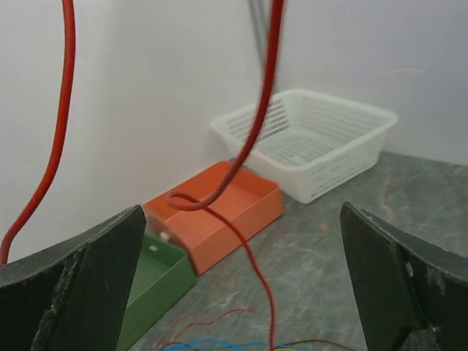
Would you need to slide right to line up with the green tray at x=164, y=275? no
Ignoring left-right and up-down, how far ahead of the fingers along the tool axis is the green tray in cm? 10.9 cm
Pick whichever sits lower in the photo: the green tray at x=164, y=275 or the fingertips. the green tray at x=164, y=275
